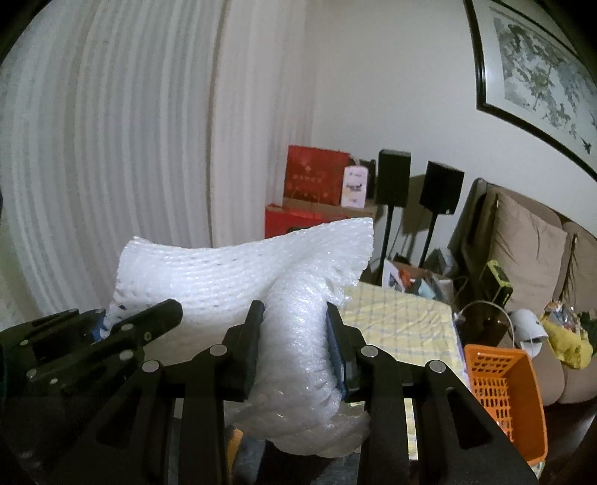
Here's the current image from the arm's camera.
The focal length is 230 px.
Could you work out the distance between the checkered table at (403,325) and the point at (180,312)?
a: 34 inches
b: 17 inches
c: 9 inches
d: 65 inches
=> b: 17 inches
What distance separates the checkered table at (403,325) from the camera?
a: 75 inches
b: 161 inches
c: 35 inches
d: 16 inches
=> d: 16 inches
Estimate the distance from the camera to the point at (474,343).
a: 27 inches
b: 19 inches
c: 13 inches
=> b: 19 inches
What's the camera's distance to the point at (187,206)?
a: 8 inches
b: 5 inches
c: 21 inches
d: 13 inches
=> c: 21 inches
How far from the camera would you say the point at (410,185) is?
a: 41 inches
b: 89 inches
=> a: 41 inches
So how far away from us is the point at (449,393) in this picture? Roughly is fine.
=> 2 inches
